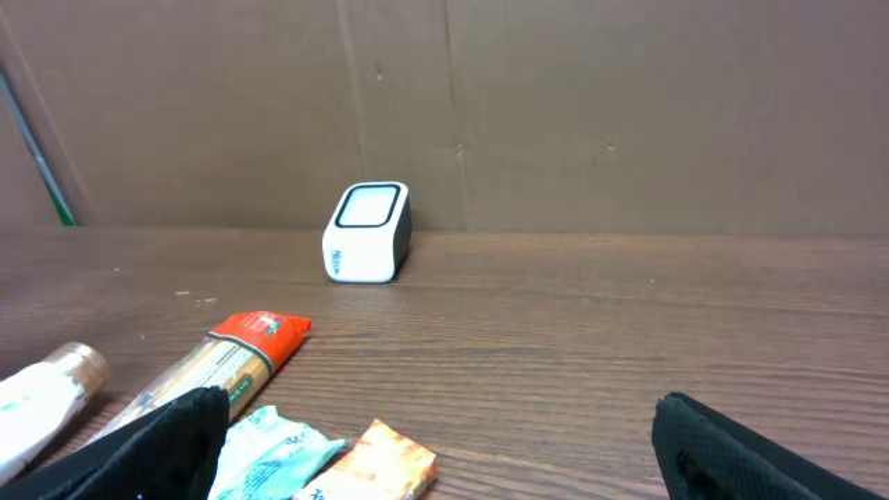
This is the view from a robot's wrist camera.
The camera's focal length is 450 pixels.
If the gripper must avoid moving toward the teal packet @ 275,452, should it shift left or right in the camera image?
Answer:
Right.
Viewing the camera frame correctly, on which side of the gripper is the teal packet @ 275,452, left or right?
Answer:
Left.
